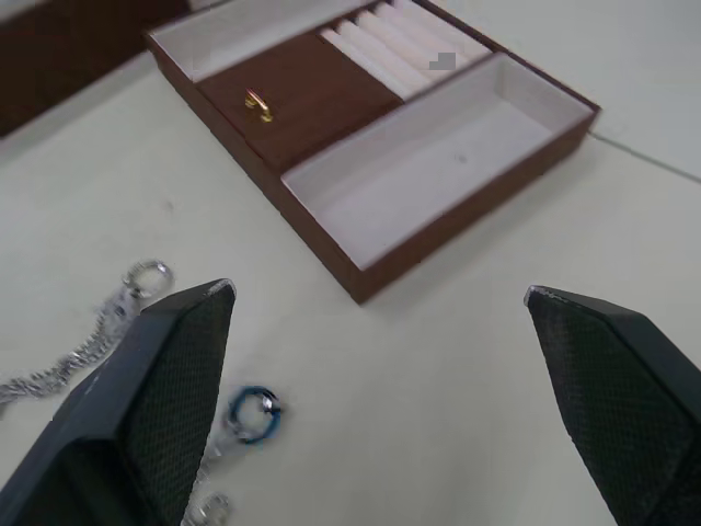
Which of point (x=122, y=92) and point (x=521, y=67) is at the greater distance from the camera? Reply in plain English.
Point (x=122, y=92), I'd say.
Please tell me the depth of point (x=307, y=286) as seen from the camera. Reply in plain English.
Point (x=307, y=286) sits about 196 mm away.
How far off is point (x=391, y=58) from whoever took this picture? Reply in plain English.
236 mm.
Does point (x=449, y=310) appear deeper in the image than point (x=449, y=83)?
No
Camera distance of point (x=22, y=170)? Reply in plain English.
Approximately 240 mm.
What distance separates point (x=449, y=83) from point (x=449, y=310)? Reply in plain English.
Around 122 mm, point to point.
